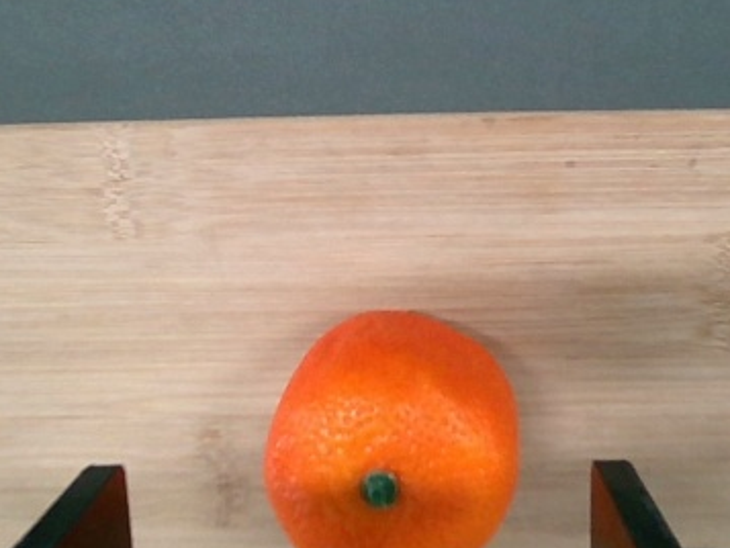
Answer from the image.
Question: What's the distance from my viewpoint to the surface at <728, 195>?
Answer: about 22.5 cm

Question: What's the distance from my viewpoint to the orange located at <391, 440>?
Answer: about 19.3 cm

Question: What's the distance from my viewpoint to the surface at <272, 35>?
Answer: about 24.2 cm

